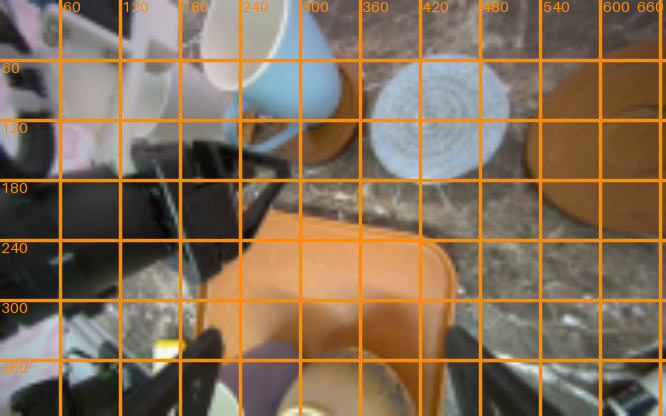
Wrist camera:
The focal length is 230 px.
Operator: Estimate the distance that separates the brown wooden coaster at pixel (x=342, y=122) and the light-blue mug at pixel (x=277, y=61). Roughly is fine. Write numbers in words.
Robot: ten centimetres
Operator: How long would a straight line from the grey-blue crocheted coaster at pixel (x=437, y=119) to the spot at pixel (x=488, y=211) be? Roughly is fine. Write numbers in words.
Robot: eight centimetres
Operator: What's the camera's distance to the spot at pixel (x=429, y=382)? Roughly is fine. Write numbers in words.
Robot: nineteen centimetres
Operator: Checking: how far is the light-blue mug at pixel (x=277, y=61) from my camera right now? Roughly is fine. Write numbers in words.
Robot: fifteen centimetres
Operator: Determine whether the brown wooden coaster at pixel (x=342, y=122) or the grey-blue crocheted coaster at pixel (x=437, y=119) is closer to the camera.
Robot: the grey-blue crocheted coaster
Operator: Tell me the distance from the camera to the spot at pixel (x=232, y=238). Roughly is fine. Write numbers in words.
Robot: thirteen centimetres
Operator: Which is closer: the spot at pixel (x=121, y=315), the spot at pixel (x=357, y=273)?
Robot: the spot at pixel (x=357, y=273)
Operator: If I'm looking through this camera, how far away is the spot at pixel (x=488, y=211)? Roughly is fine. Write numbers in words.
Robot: eighteen centimetres
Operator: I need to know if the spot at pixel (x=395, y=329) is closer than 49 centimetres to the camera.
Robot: yes
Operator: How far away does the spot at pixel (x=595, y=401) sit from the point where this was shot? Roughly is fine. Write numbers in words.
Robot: fifteen centimetres
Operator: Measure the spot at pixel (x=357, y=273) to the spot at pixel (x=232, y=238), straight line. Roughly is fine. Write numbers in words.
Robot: thirteen centimetres
